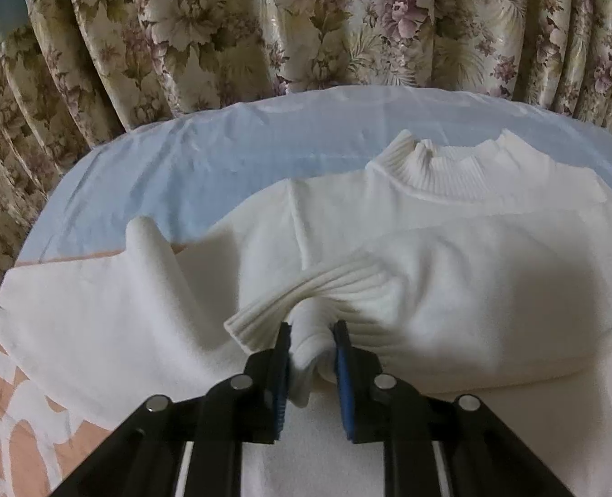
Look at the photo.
- Estimate depth: the white knit sweater @ (424,240). No need to be exact. Tell me briefly.
- Close to 15 cm.
- How much distance separates the camera from the spot at pixel (243,426)? No need to be exact. Tell me briefly.
- Estimated at 6 cm.
- I wonder if the spot at pixel (98,276) is further away from the camera than the spot at pixel (139,269). Yes or no?
- yes
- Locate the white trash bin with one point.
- I can't answer that: there isn't a white trash bin in the photo.
